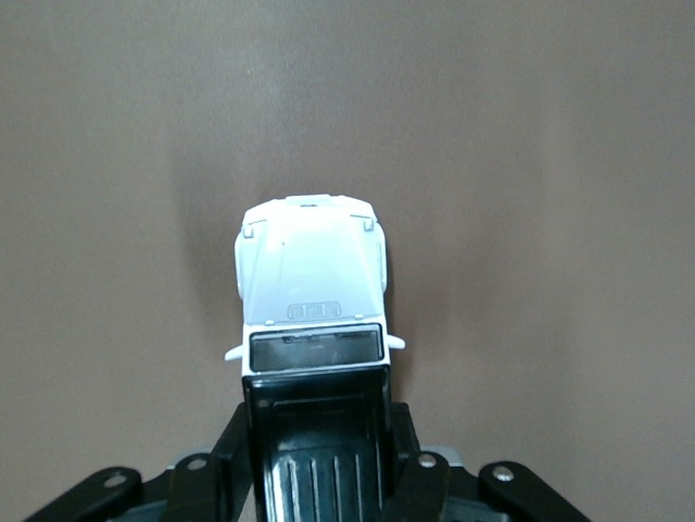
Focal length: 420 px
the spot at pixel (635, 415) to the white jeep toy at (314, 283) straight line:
152 mm
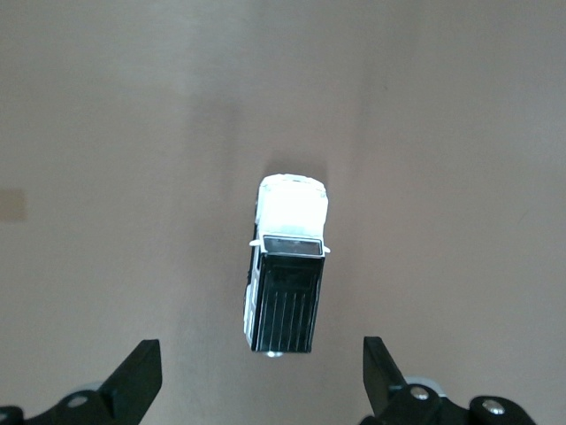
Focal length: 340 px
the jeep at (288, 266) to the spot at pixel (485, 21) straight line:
248 mm
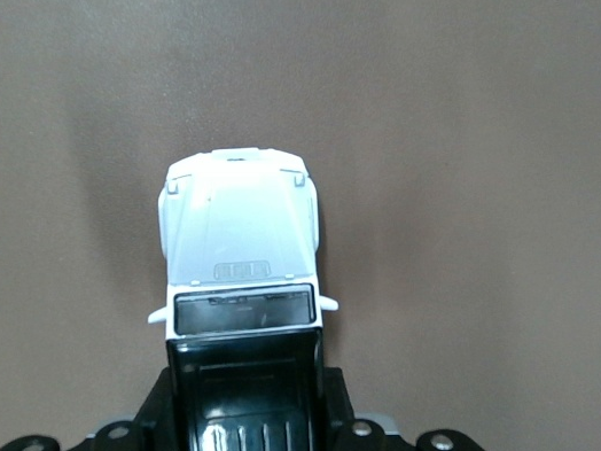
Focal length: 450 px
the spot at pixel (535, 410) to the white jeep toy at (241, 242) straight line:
144 mm
